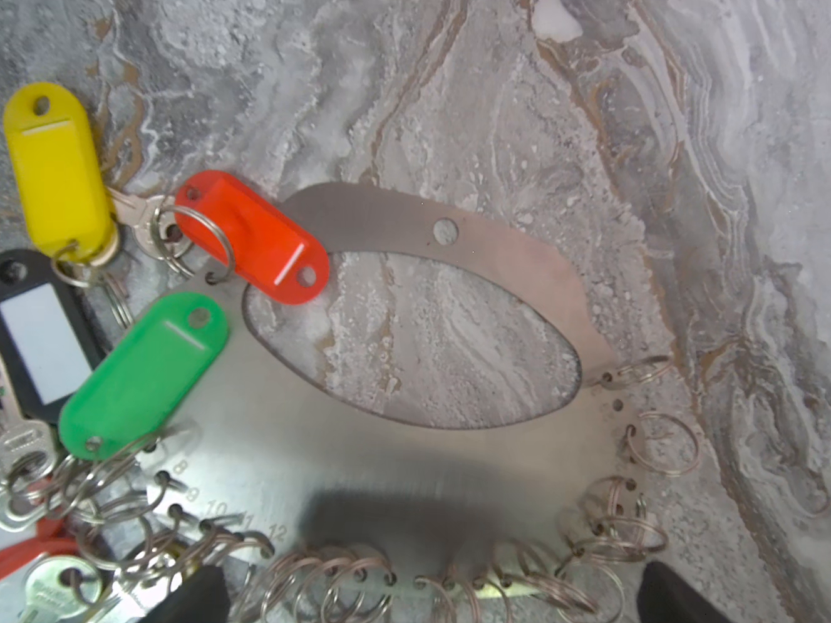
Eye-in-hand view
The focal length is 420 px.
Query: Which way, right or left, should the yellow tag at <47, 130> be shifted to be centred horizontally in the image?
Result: Right.
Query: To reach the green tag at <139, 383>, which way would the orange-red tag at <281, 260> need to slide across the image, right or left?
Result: Left.
